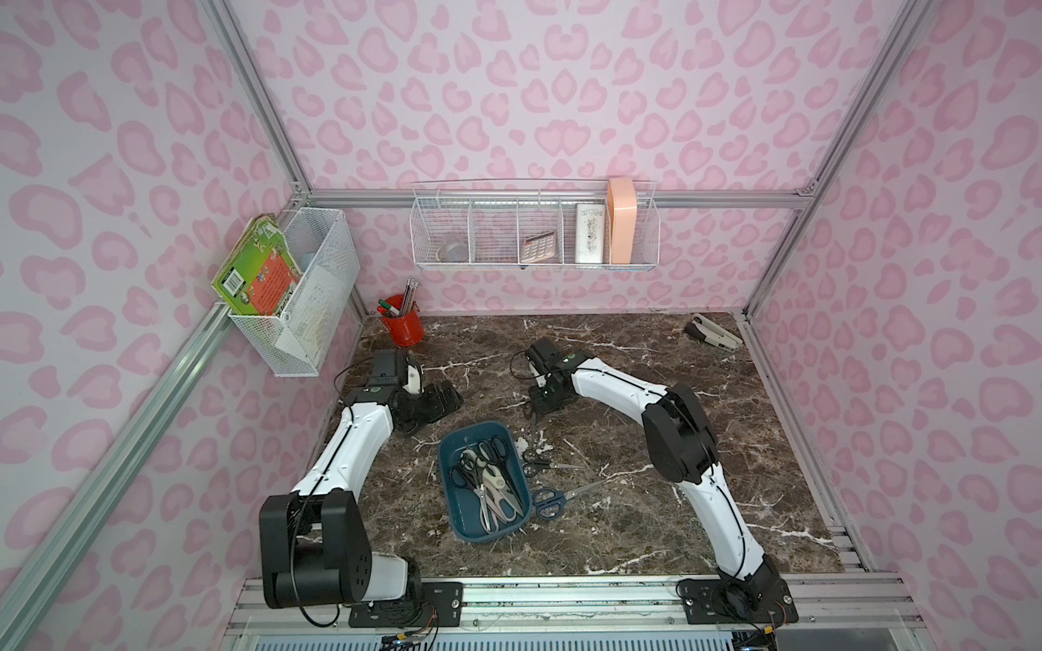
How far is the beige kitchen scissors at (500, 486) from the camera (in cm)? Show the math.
Physical size ≈ 15.8 cm
Edges: (477, 457), (524, 514)
Apparent size = √((524 − 477)² + (514 − 457)²) = 74 px
Focal length ≈ 410 px
Distance from the camera = focal length × physical size ÷ apparent size = 410 × 15.8 ÷ 74 = 87.5 cm
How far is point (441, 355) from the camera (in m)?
1.141
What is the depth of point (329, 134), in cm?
87.6
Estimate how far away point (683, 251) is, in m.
1.115
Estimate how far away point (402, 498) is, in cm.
88.1
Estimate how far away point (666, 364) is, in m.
1.113
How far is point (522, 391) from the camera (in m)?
1.060
